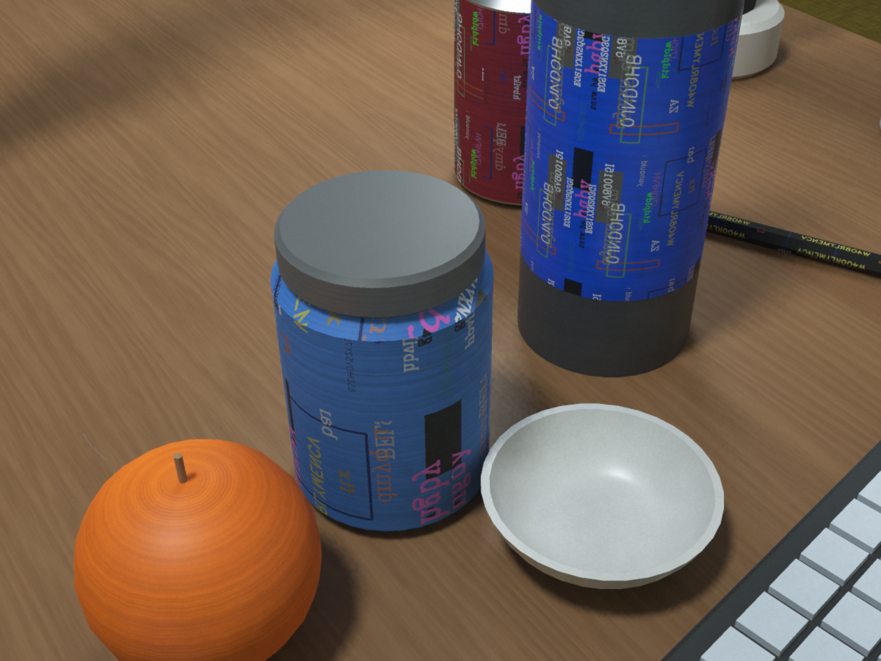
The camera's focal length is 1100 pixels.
<question>Is the jar at (x=385, y=346) nearer to the camera than the bowl at (x=602, y=495), or the other way round?</question>
<answer>jar</answer>
<question>Depth reading at the surface at (x=385, y=494)? I need it in inches. A rough figure will do. Leave out the unit.</question>
<answer>15</answer>
<question>The surface at (x=281, y=281) is how far from the camera? I need it in inches. A rough figure will do. Leave out the unit.</question>
<answer>14</answer>
<question>What's the straight distance from the surface at (x=269, y=310) over to the surface at (x=385, y=494)? I need it in inches. A rough figure will do. Leave out the unit.</question>
<answer>6</answer>
<question>How much distance separates the camera from the surface at (x=866, y=181)? I need it in inches. A rough figure will do. Leave out the unit.</question>
<answer>23</answer>
<question>between the surface at (x=501, y=239) and the surface at (x=505, y=498) which is further from camera</question>
<answer>surface at (x=501, y=239)</answer>
<question>How far is the surface at (x=181, y=387) from where the picture was taken? I need it in inches. A rough figure will do. Leave out the unit.</question>
<answer>18</answer>
<question>How far does the surface at (x=269, y=310) lie from the point of view of this shot? I need it in inches. A rough figure will do. Leave out the unit.</question>
<answer>20</answer>
